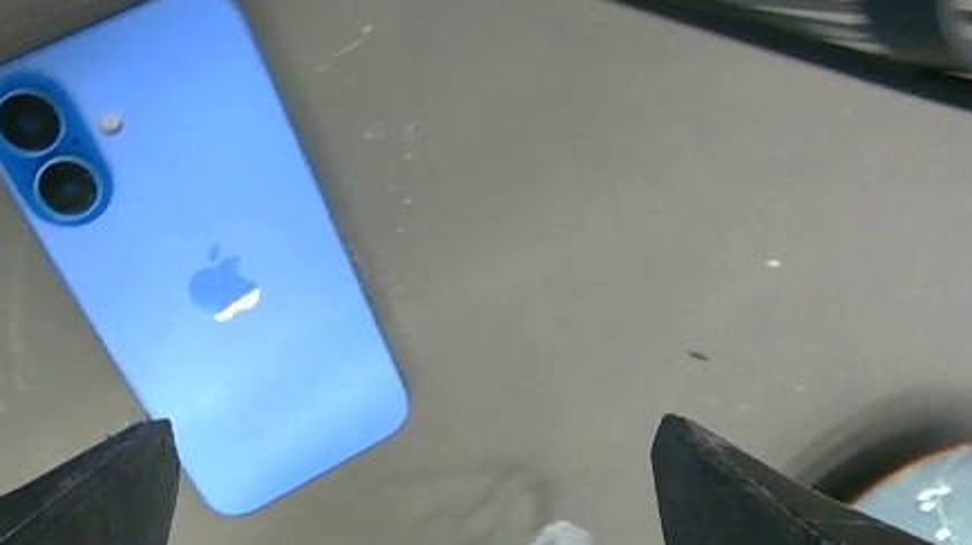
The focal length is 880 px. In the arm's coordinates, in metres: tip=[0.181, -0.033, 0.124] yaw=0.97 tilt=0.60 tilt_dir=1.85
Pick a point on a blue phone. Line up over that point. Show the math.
Blue phone: pixel (141, 144)
Going straight down, the gripper lands at: (255, 246)
Error right in the image ≈ -0.027 m
Error up in the image ≈ 0.030 m
Image right, in the arm's axes = (cos(yaw), sin(yaw)) = (cos(0.97), sin(0.97)) = (0.565, 0.825)
Image up, in the arm's axes = (-sin(yaw), cos(yaw)) = (-0.825, 0.565)
Move = error right × image right + error up × image up = -0.027 × (0.565, 0.825) + 0.030 × (-0.825, 0.565) = (-0.040, -0.005) m
Target = tip + move = (0.181, -0.033) + (-0.040, -0.005) = (0.141, -0.038) m
Length of the move = √((-0.040)² + (-0.005)²) = 0.040 m
Lined up already (within 0.02 m)? 0.040 ≥ 0.02, so no
